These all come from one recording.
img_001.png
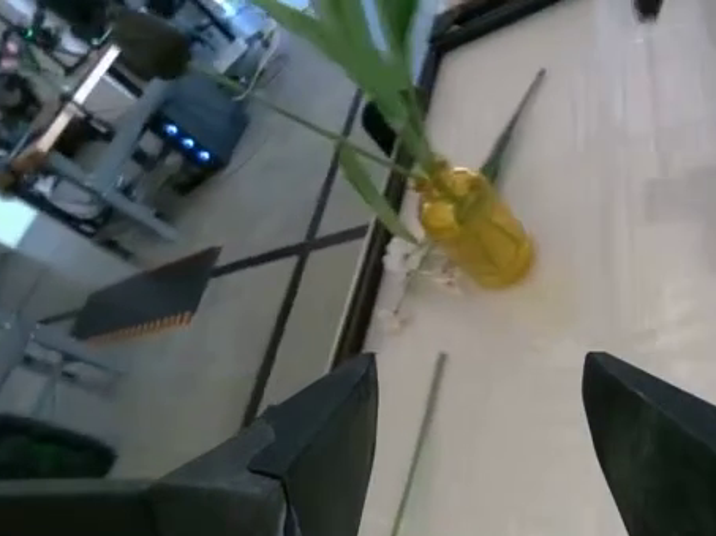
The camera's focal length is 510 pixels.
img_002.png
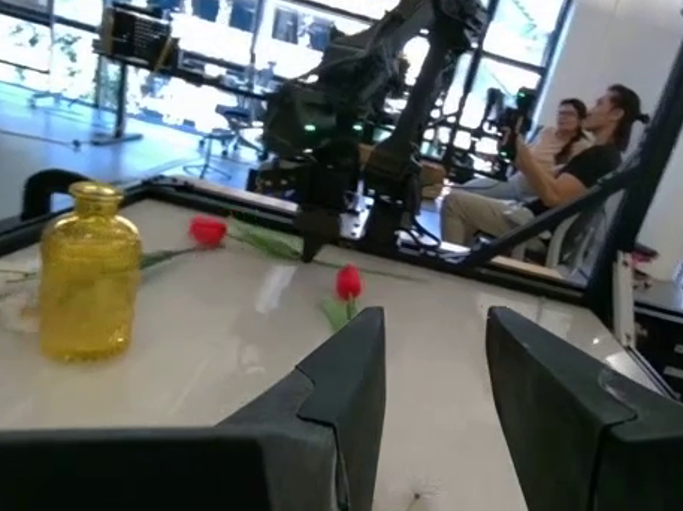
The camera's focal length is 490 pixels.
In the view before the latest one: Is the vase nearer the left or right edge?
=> Right.
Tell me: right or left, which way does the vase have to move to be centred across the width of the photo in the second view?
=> Right.
